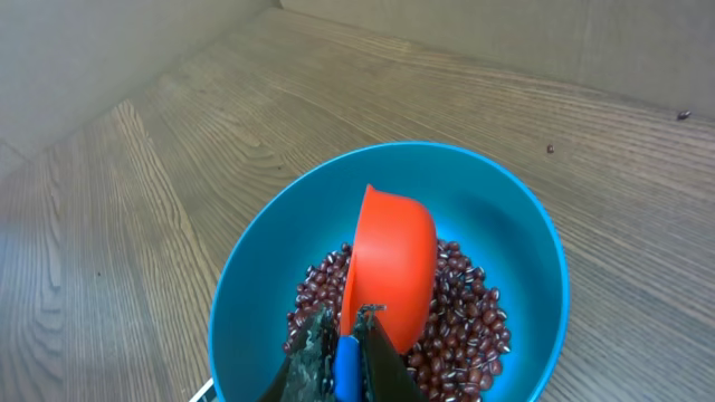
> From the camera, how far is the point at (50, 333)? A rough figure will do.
Roughly 15 in.
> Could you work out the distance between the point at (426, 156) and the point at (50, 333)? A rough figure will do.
I get 17 in.
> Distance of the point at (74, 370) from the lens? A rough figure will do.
It's about 13 in away.
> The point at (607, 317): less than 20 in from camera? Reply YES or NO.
YES
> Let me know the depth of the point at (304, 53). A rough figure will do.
The depth is 24 in.
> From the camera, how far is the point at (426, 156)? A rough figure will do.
The camera is 8 in from the point at (426, 156).
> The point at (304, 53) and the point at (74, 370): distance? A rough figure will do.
roughly 20 in
